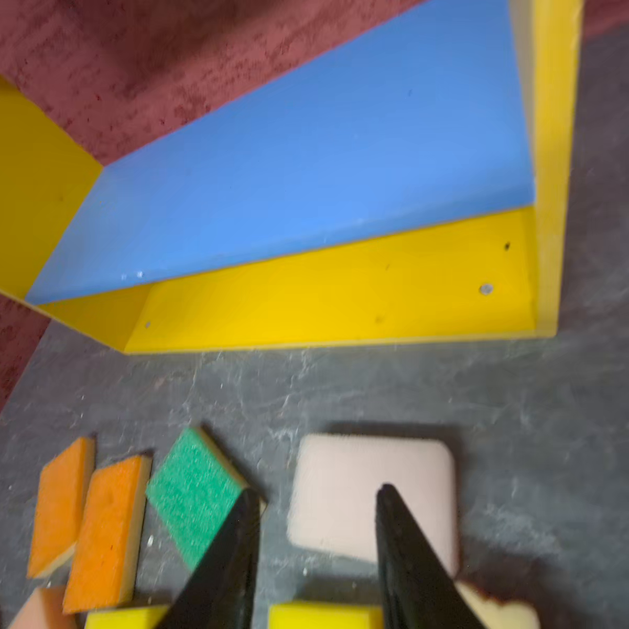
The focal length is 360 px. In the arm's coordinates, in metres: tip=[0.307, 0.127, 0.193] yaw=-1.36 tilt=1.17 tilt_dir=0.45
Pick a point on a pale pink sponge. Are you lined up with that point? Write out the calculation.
Pale pink sponge: at (344, 464)
Where the gripper would land if it went straight down: (450, 550)
Offset right in the picture ≈ -0.059 m
Offset up in the picture ≈ 0.051 m
Picture right, in the arm's axes = (cos(yaw), sin(yaw)) = (cos(-1.36), sin(-1.36)) = (0.209, -0.978)
Picture up, in the arm's axes = (-sin(yaw), cos(yaw)) = (0.978, 0.209)
Move = offset right * picture right + offset up * picture up = -0.059 * (0.209, -0.978) + 0.051 * (0.978, 0.209) = (0.038, 0.068) m
Target = tip + move = (0.307, 0.127) + (0.038, 0.068) = (0.345, 0.195) m
Length of the move = sqrt(0.038^2 + 0.068^2) = 0.078 m
Lined up (within 0.02 m)? 0.078 >= 0.02, so no
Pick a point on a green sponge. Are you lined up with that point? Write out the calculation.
Green sponge: at (194, 488)
Where the gripper would land if it went straight down: (450, 550)
Offset right in the picture ≈ -0.211 m
Offset up in the picture ≈ 0.052 m
Picture right, in the arm's axes = (cos(yaw), sin(yaw)) = (cos(-1.36), sin(-1.36)) = (0.209, -0.978)
Picture up, in the arm's axes = (-sin(yaw), cos(yaw)) = (0.978, 0.209)
Move = offset right * picture right + offset up * picture up = -0.211 * (0.209, -0.978) + 0.052 * (0.978, 0.209) = (0.007, 0.217) m
Target = tip + move = (0.307, 0.127) + (0.007, 0.217) = (0.314, 0.344) m
Length of the move = sqrt(0.007^2 + 0.217^2) = 0.217 m
Lined up (within 0.02 m)? 0.217 >= 0.02, so no
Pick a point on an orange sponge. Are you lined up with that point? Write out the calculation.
Orange sponge: at (103, 573)
Where the gripper would land if it went straight down: (450, 550)
Offset right in the picture ≈ -0.310 m
Offset up in the picture ≈ -0.005 m
Picture right, in the arm's axes = (cos(yaw), sin(yaw)) = (cos(-1.36), sin(-1.36)) = (0.209, -0.978)
Picture up, in the arm's axes = (-sin(yaw), cos(yaw)) = (0.978, 0.209)
Move = offset right * picture right + offset up * picture up = -0.310 * (0.209, -0.978) + (-0.005) * (0.978, 0.209) = (-0.070, 0.302) m
Target = tip + move = (0.307, 0.127) + (-0.070, 0.302) = (0.237, 0.429) m
Length of the move = sqrt((-0.070)^2 + 0.302^2) = 0.310 m
Lined up (within 0.02 m)? 0.310 >= 0.02, so no
